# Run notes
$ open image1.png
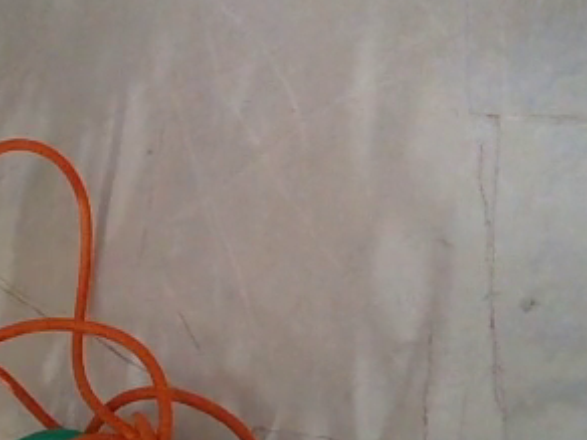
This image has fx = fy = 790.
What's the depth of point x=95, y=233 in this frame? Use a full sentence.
From the lens, point x=95, y=233 is about 13.2 cm away.
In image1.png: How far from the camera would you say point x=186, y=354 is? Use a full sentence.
Point x=186, y=354 has a depth from the camera of 12.5 cm.
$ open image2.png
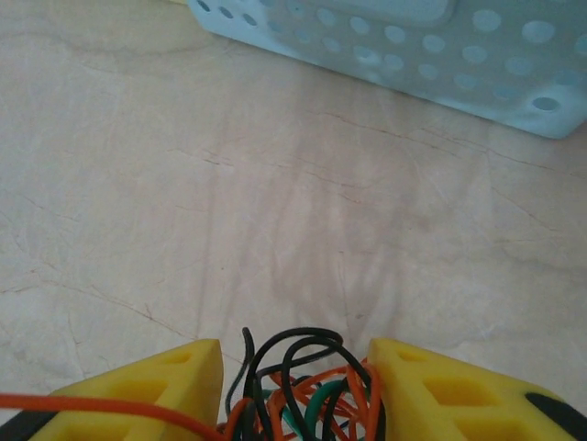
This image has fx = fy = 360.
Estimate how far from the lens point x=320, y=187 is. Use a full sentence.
Measured from the camera, point x=320, y=187 is 16.5 cm away.
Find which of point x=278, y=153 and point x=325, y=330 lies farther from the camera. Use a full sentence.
Looking at point x=278, y=153 and point x=325, y=330, the one further back is point x=278, y=153.
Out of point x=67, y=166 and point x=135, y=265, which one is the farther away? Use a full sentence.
Between point x=67, y=166 and point x=135, y=265, the more distant from the lens is point x=67, y=166.
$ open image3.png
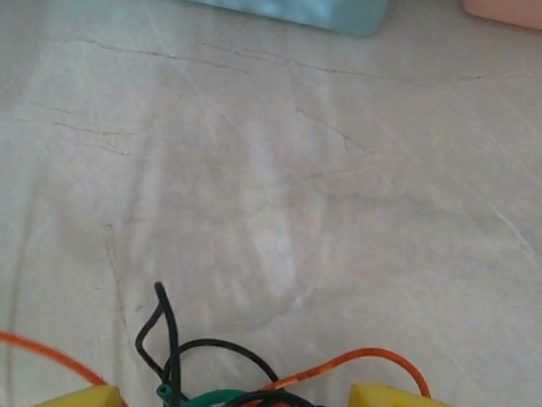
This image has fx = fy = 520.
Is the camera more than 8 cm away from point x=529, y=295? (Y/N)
Y.
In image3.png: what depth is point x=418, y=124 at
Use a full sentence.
The depth of point x=418, y=124 is 15.7 cm.
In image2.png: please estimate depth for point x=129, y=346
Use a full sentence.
The distance between the lens and point x=129, y=346 is 16.2 cm.
